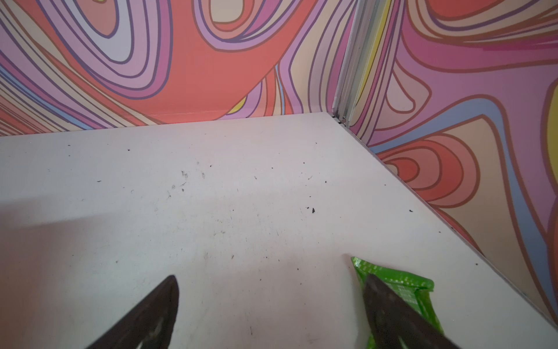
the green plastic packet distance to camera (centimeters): 16.1
